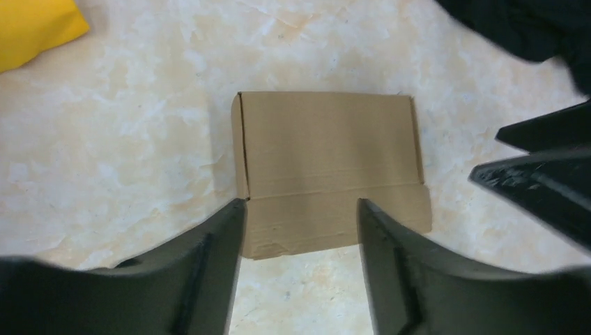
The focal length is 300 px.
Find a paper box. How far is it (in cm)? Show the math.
Pixel: (327, 168)
Edge pixels: (325, 92), (337, 247)
Apparent span = sqrt((337 - 325)**2 + (247 - 92)**2) = 155 px
True span ~ 14.1 cm
Distance = focal length * true span / apparent span = 300 * 14.1 / 155 = 27.3 cm
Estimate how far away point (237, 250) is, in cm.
12.6
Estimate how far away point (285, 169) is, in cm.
26.1
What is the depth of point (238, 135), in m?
0.26
